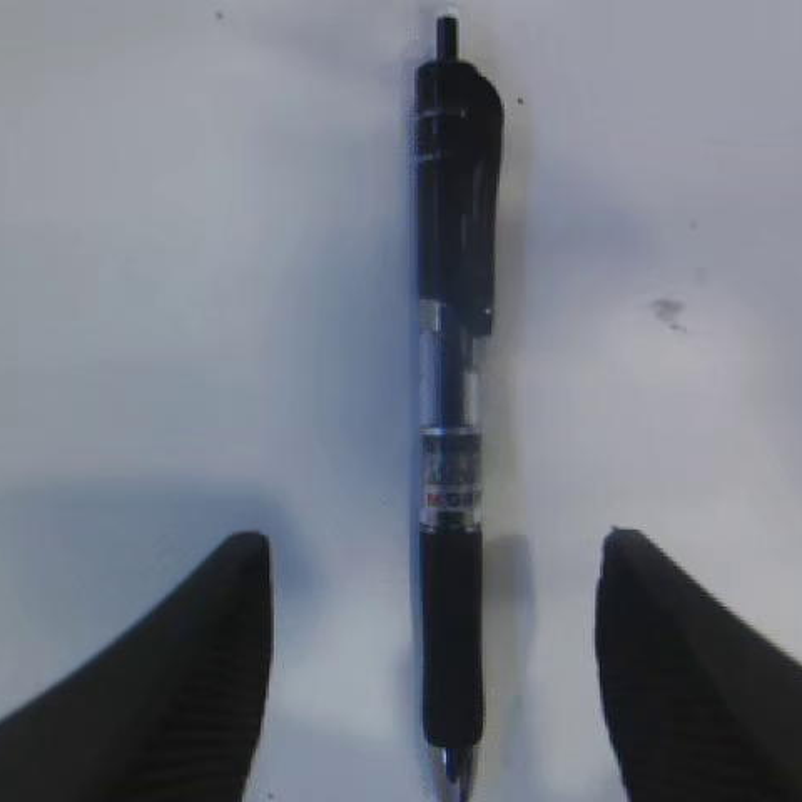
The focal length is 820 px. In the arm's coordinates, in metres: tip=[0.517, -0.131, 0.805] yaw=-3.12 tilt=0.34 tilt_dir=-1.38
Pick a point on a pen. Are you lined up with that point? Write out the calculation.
Pen: at (453, 453)
Spot straight below the gripper: (440, 554)
Offset right in the picture ≈ 0.002 m
Offset up in the picture ≈ 0.018 m
Picture right, in the arm's axes = (cos(yaw), sin(yaw)) = (cos(-3.12), sin(-3.12)) = (-1.000, -0.022)
Picture up, in the arm's axes = (-sin(yaw), cos(yaw)) = (0.022, -1.000)
Move = offset right · picture right + offset up · picture up = 0.002 · (-1.000, -0.022) + 0.018 · (0.022, -1.000) = (-0.002, -0.018) m
Target = tip + move = (0.517, -0.131) + (-0.002, -0.018) = (0.515, -0.149) m
Distance to move = √((-0.002)² + (-0.018)²) = 0.018 m
Lined up (within 0.02 m)? 0.018 < 0.02, so yes
